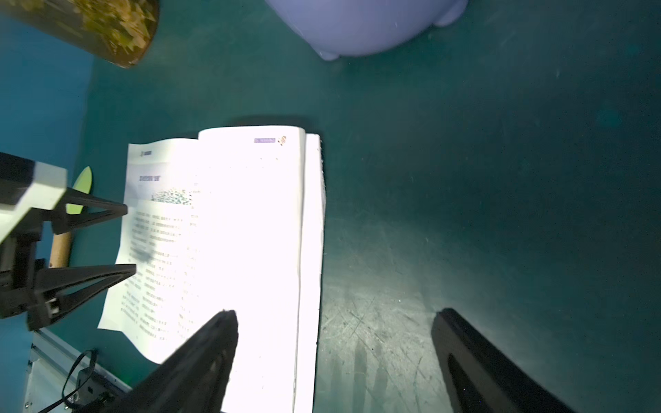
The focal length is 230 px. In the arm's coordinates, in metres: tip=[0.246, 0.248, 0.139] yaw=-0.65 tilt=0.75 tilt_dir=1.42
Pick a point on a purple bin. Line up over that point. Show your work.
Purple bin: pixel (345, 28)
Where the gripper would land: (387, 283)
Offset right in the image ≈ -0.012 m
Offset up in the image ≈ 0.183 m
Image right, in the arm's axes = (cos(yaw), sin(yaw)) = (cos(-0.65), sin(-0.65)) = (0.796, -0.605)
Image up, in the arm's axes = (-sin(yaw), cos(yaw)) = (0.605, 0.796)
Move = offset right · image right + offset up · image up = -0.012 · (0.796, -0.605) + 0.183 · (0.605, 0.796) = (0.101, 0.153) m
New position = tip + move = (0.246, 0.248) + (0.101, 0.153) = (0.347, 0.401) m
Distance to move = √(0.101² + 0.153²) = 0.183 m
Already lined up (within 0.02 m)? 0.183 ≥ 0.02, so no
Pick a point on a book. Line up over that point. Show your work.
Book: pixel (221, 240)
Where the gripper would land: (387, 283)
Offset right in the image ≈ -0.191 m
Offset up in the image ≈ 0.035 m
Image right, in the arm's axes = (cos(yaw), sin(yaw)) = (cos(-0.65), sin(-0.65)) = (0.796, -0.605)
Image up, in the arm's axes = (-sin(yaw), cos(yaw)) = (0.605, 0.796)
Move = offset right · image right + offset up · image up = -0.191 · (0.796, -0.605) + 0.035 · (0.605, 0.796) = (-0.131, 0.143) m
New position = tip + move = (0.246, 0.248) + (-0.131, 0.143) = (0.115, 0.391) m
Distance to move = √((-0.131)² + 0.143²) = 0.194 m
Already lined up (within 0.02 m)? 0.194 ≥ 0.02, so no
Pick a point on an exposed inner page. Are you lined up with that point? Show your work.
Exposed inner page: pixel (145, 311)
Where the gripper would land: (387, 283)
Offset right in the image ≈ -0.321 m
Offset up in the image ≈ -0.055 m
Image right, in the arm's axes = (cos(yaw), sin(yaw)) = (cos(-0.65), sin(-0.65)) = (0.796, -0.605)
Image up, in the arm's axes = (-sin(yaw), cos(yaw)) = (0.605, 0.796)
Move = offset right · image right + offset up · image up = -0.321 · (0.796, -0.605) + (-0.055) · (0.605, 0.796) = (-0.289, 0.150) m
New position = tip + move = (0.246, 0.248) + (-0.289, 0.150) = (-0.043, 0.398) m
Distance to move = √((-0.289)² + 0.150²) = 0.326 m
Lined up (within 0.02 m)? 0.326 ≥ 0.02, so no
